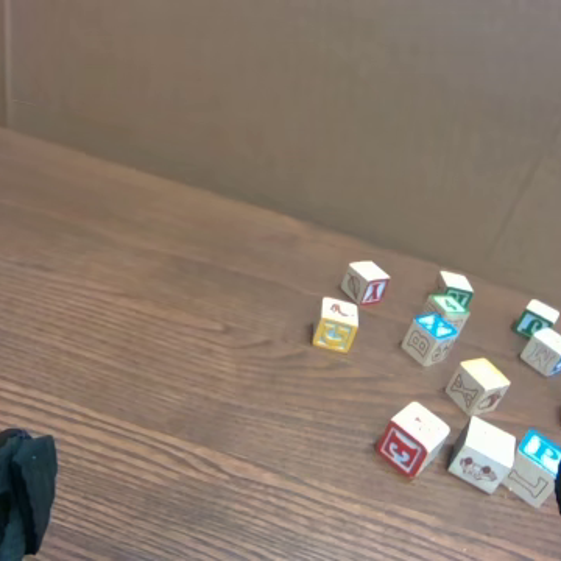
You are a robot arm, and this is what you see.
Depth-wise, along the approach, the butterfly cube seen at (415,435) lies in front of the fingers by 16.5 cm.
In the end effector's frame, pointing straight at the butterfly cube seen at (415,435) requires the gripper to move down.
